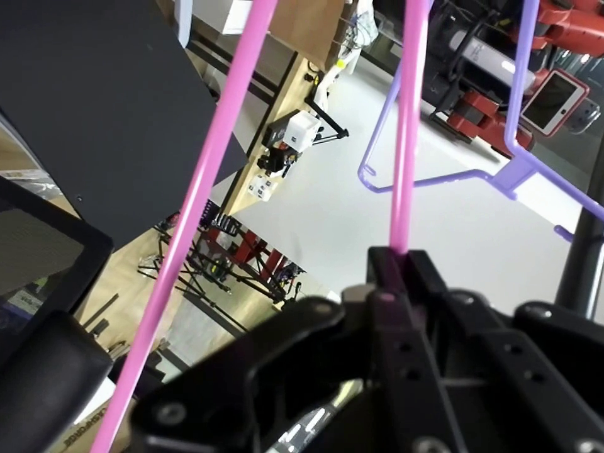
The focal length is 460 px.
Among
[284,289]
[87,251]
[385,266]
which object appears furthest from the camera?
[284,289]

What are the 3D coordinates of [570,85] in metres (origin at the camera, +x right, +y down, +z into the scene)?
(1.301, -0.681, 2.199)

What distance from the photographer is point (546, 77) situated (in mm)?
2295

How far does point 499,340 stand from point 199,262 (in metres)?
4.00

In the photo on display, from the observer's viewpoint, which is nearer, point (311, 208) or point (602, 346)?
point (602, 346)

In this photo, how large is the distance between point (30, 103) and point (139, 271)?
3.12 m

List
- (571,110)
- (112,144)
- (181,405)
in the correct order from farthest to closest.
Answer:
(571,110) > (112,144) > (181,405)

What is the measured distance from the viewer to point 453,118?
2.54m

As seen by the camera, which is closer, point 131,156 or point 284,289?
point 131,156

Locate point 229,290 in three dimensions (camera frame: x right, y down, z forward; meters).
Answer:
(-0.658, 0.587, 4.211)

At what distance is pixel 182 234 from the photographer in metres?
0.15

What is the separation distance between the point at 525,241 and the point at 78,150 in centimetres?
228.1

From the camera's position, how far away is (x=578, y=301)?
0.28 metres

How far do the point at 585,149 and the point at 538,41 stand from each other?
1.36m

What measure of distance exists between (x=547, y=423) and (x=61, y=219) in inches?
35.67

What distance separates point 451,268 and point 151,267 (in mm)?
2466

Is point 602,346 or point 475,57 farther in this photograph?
point 475,57

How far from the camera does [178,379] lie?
0.09m

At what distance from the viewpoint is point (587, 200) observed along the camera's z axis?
0.33m

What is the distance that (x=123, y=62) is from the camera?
1.00 m

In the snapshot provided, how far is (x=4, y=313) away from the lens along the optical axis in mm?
788

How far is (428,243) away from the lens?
2.64m

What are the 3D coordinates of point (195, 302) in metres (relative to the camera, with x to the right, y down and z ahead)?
(-0.983, 0.706, 4.322)
